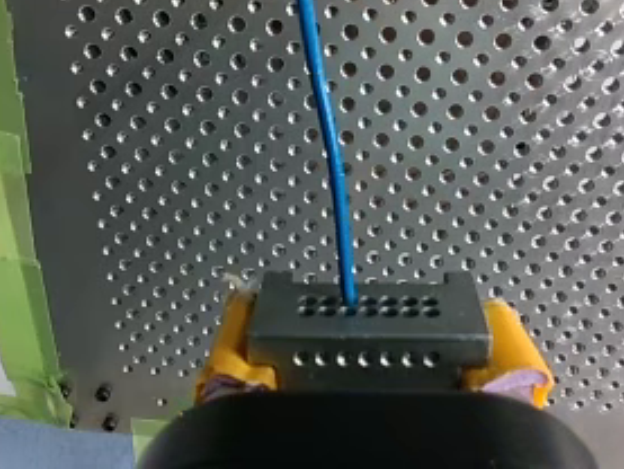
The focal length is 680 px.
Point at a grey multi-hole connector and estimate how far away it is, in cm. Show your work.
Position in the image: (399, 341)
Endpoints: (248, 331), (487, 331)
Size in pixels = 487 − 248 = 239 px
Physical size ≈ 4.4 cm
Distance from the camera = focal length × physical size / size in pixels = 680 × 4.4 / 239 = 12.5 cm
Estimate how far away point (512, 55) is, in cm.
35.9
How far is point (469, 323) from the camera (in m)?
0.127
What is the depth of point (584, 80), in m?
0.363
